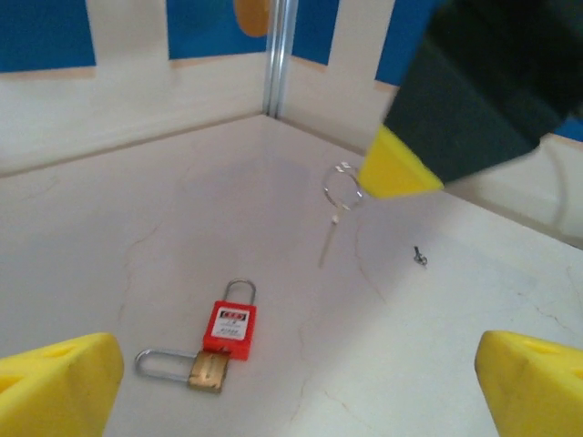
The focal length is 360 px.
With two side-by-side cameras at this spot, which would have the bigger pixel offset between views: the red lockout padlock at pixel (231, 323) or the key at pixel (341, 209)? the red lockout padlock
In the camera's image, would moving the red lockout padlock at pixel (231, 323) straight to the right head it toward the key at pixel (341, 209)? yes
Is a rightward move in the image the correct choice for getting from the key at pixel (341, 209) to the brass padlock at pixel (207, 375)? no
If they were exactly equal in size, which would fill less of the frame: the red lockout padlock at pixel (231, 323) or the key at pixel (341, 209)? the key
